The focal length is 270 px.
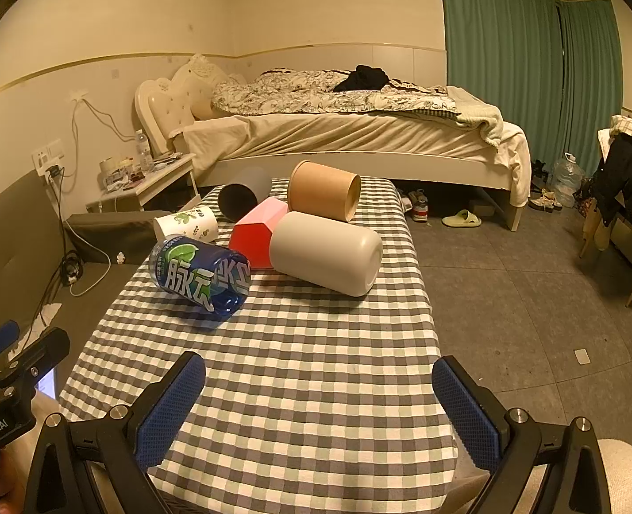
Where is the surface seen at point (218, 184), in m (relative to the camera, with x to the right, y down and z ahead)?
(-0.528, -0.398, 1.381)

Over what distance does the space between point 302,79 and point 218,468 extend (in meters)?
2.02

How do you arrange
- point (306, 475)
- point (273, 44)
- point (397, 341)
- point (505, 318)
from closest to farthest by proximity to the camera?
1. point (306, 475)
2. point (397, 341)
3. point (505, 318)
4. point (273, 44)

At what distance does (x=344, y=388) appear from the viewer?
0.639ft

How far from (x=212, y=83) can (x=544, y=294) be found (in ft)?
8.20

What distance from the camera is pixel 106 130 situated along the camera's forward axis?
0.96m

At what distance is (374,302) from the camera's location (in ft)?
0.88

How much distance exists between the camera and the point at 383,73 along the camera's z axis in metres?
1.60

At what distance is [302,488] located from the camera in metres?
0.13

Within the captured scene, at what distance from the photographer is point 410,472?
0.13 m

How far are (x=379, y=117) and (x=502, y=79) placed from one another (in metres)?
2.22

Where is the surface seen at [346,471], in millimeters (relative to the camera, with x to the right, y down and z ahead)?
(20, 142, 140)

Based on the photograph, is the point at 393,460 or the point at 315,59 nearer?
the point at 393,460

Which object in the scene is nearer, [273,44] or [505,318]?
[505,318]

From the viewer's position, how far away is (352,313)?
0.26 m

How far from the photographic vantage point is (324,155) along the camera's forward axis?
1.23 meters

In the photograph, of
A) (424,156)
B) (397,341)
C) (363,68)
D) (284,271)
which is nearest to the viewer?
(397,341)

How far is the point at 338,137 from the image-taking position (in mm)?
1203

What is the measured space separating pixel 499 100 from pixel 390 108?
209.8cm

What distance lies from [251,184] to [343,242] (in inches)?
8.90

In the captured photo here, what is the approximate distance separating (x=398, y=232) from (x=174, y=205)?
4.080ft

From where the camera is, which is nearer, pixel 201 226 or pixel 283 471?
pixel 283 471

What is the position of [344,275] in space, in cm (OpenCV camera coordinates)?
(2.6, 1.7, 24.9)
